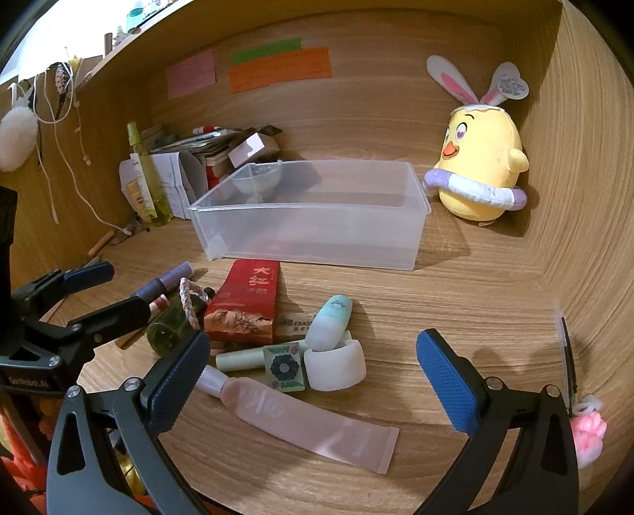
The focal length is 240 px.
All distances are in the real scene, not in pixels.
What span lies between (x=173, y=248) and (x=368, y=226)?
29.5cm

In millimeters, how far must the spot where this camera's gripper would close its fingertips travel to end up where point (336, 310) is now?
63

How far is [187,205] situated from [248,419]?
0.374 m

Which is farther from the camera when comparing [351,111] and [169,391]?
[351,111]

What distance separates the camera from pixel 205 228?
0.269m

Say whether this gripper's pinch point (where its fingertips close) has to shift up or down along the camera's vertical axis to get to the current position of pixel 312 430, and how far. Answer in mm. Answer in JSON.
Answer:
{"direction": "down", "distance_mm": 68}

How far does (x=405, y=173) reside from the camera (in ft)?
1.056

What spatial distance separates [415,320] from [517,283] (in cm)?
14.7

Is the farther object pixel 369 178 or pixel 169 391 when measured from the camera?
pixel 369 178

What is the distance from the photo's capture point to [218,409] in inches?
5.86

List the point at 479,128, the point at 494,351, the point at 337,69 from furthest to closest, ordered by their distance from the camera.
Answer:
the point at 337,69, the point at 479,128, the point at 494,351

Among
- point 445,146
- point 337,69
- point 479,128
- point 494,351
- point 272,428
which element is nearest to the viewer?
point 272,428

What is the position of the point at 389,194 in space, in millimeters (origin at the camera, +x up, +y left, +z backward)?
(103, -117, -348)

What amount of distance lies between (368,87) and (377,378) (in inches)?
16.79

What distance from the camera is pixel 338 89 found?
35.0 cm

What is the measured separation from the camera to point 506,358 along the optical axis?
5.72 inches

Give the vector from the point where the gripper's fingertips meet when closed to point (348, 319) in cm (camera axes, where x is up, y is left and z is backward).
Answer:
(-0.8, -2.7, -5.9)

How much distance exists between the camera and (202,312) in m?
0.187

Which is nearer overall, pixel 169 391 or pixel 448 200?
pixel 169 391

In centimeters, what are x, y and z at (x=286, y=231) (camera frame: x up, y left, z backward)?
(3.2, 2.7, -24.9)

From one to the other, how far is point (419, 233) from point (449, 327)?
0.302ft

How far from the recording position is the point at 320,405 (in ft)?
0.489

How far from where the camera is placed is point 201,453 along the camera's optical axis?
11.9 cm

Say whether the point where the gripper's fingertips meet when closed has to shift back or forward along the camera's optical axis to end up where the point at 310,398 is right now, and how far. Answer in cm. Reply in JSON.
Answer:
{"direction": "forward", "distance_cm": 2.5}

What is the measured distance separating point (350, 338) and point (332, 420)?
0.213 ft

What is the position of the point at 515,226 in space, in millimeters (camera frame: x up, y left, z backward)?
(59, -324, -287)

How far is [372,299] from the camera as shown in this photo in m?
0.222
